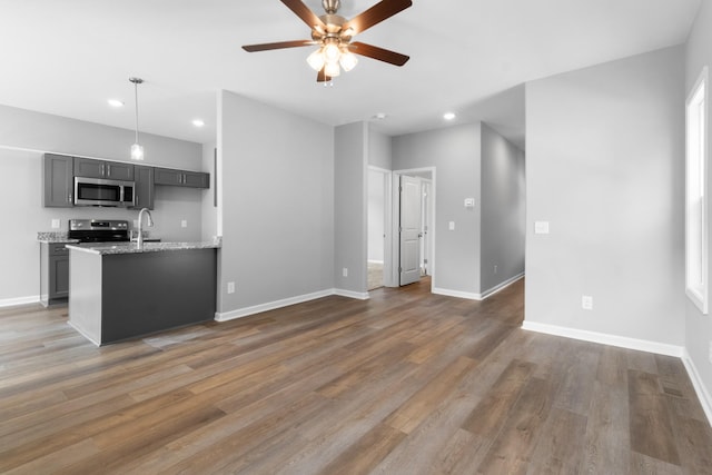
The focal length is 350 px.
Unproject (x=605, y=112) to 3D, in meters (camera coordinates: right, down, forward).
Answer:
(2.38, -1.19, 3.34)

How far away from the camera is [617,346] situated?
3281mm

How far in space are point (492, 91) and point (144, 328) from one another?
4.57 metres

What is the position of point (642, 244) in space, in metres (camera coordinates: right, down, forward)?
(2.60, 0.06, 3.18)

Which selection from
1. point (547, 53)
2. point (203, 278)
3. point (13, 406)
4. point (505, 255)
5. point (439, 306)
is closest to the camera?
point (13, 406)

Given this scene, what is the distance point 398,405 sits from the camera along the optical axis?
7.29 feet

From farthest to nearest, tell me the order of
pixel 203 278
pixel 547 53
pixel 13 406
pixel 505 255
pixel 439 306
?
pixel 505 255 → pixel 439 306 → pixel 203 278 → pixel 547 53 → pixel 13 406

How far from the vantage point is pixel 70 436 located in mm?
1881

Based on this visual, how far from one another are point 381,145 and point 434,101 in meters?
1.67

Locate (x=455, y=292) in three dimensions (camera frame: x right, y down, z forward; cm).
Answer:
(156, 86, 551)

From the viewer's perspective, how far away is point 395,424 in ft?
6.59

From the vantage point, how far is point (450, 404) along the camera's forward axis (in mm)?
2232

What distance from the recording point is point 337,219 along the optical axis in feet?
18.5

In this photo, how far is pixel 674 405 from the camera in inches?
87.8

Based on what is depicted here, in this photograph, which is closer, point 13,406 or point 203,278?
point 13,406

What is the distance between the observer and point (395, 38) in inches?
114

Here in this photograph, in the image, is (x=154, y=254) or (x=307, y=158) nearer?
(x=154, y=254)

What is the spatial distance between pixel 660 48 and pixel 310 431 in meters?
4.16

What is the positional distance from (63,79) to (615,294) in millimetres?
6047

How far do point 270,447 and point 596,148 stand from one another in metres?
3.72

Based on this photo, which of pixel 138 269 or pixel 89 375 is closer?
pixel 89 375

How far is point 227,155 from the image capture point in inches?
161

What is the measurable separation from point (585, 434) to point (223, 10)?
11.7 ft
